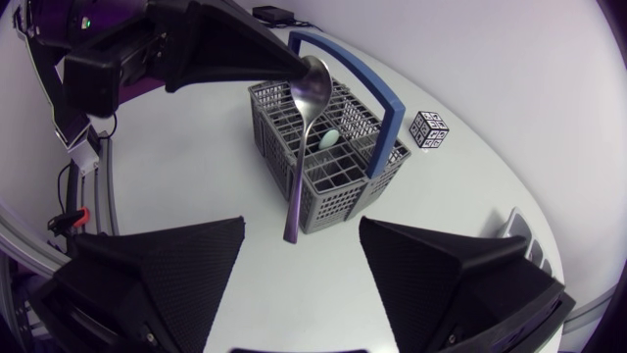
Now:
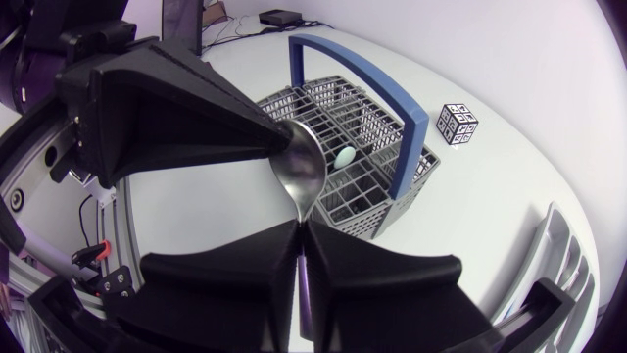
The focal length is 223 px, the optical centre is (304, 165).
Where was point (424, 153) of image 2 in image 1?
[397, 145]
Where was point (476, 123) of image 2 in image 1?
[447, 130]
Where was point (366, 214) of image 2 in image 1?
[345, 188]
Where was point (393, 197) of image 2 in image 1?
[369, 176]
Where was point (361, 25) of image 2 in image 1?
[349, 30]
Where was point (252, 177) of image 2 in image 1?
[235, 157]
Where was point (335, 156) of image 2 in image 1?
[320, 138]
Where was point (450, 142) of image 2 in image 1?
[420, 145]
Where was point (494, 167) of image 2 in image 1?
[460, 171]
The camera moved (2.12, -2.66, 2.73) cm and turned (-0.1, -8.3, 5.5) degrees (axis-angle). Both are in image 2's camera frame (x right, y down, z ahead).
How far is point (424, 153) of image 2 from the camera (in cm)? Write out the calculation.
Match in image 1: (397, 145)
Lens distortion: too large to triangulate
Depth ≈ 22.9 cm
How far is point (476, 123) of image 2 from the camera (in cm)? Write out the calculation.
Match in image 1: (447, 130)
Lens distortion: too large to triangulate
Depth ≈ 34.2 cm
